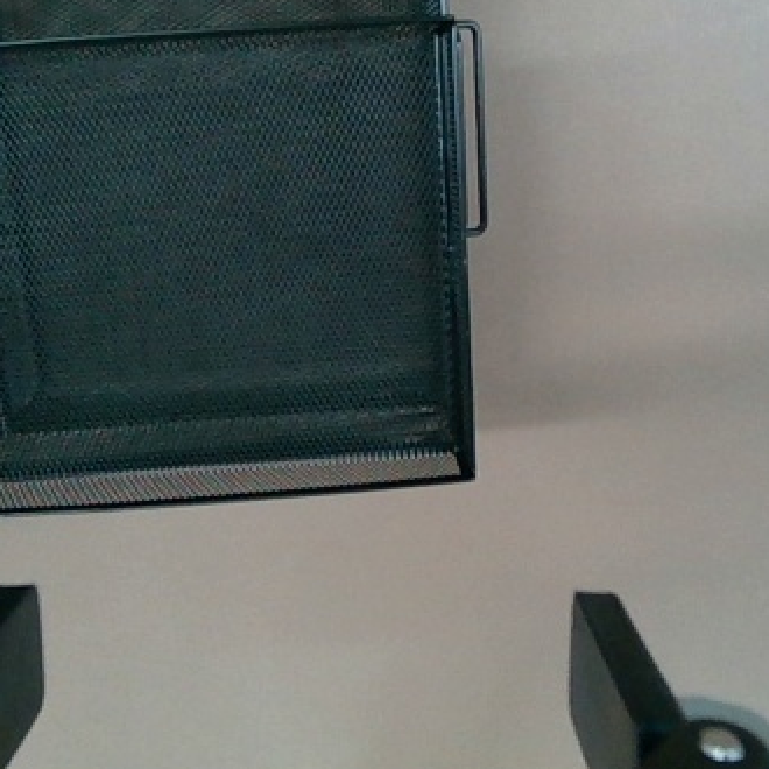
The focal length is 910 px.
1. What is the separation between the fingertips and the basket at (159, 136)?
Distance is 0.385 m.
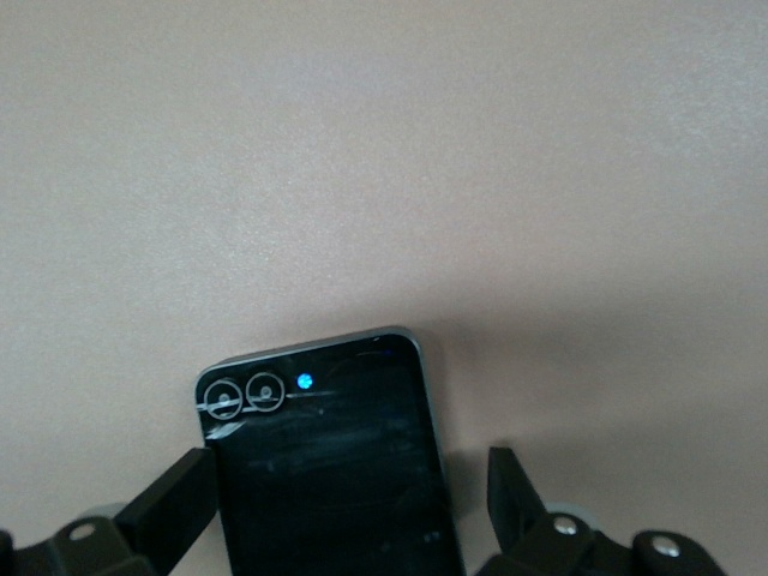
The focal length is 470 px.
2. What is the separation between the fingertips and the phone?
Distance is 0.029 m.
